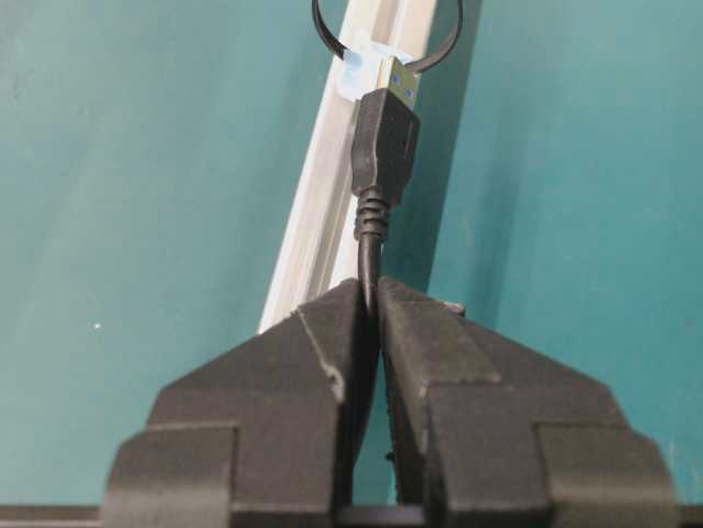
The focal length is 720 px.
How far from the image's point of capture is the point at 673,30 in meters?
0.296

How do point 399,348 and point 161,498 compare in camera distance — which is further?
point 399,348

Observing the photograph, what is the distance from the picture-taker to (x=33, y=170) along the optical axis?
0.235 metres

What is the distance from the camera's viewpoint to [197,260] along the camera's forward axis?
23.2 cm

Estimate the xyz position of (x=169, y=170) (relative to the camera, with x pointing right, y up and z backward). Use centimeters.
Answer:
(-6.2, 3.2, -24.2)

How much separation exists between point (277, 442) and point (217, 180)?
0.174 meters

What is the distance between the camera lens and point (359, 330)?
129mm

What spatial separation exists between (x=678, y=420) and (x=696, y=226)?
74mm

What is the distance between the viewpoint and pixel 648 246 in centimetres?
25.8

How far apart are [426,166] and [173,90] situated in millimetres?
94

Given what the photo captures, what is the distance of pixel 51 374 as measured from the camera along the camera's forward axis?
21.2 cm

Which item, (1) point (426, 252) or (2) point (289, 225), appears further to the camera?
(1) point (426, 252)

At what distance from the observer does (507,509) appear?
7.6 cm

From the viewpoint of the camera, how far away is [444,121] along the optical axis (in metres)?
0.264

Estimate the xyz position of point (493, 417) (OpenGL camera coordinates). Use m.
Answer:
(0.017, -0.018, -0.086)

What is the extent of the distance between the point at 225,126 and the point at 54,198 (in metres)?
0.062

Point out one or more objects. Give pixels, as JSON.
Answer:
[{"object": "black wire", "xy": [370, 247]}]

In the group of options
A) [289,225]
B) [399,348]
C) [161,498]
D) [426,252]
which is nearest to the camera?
[161,498]
